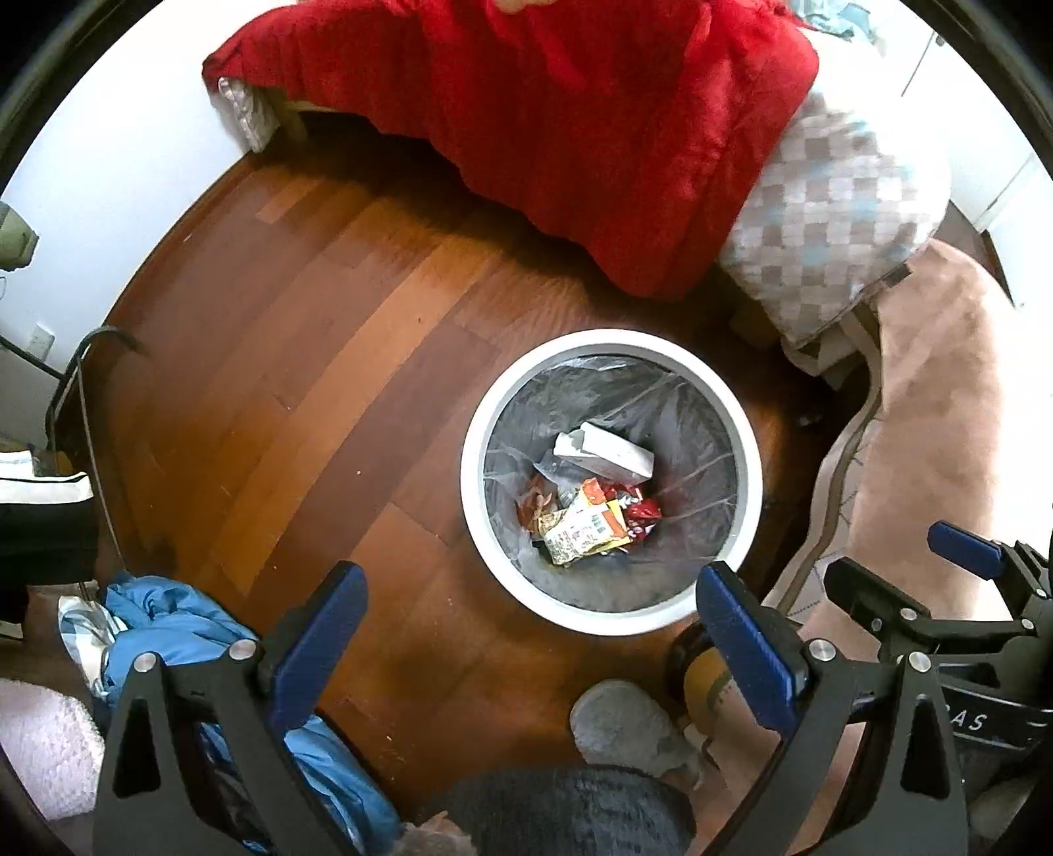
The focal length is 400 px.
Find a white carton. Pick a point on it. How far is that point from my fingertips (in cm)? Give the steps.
Where the fingertips would meet: pixel (528, 551), depth ≈ 13.1 cm
White carton: pixel (609, 450), depth ≈ 46.1 cm
Forward = object depth - fingertip depth = 46.1 - 13.1 = 33.0 cm
Right of the fingertips ≈ 9.4 cm
Down from the fingertips ≈ -3.1 cm
Total distance = √(forward² + right² + down²) = √(33.0² + 9.4² + (-3.1)²) = 34.5 cm
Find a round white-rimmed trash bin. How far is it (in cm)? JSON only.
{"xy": [476, 501], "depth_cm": 30.6}
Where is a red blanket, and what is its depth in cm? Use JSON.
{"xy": [560, 112], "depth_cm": 38.2}
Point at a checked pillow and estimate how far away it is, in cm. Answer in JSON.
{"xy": [836, 218], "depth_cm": 29.1}
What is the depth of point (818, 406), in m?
0.602
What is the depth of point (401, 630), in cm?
53.0
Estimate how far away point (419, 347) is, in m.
0.643
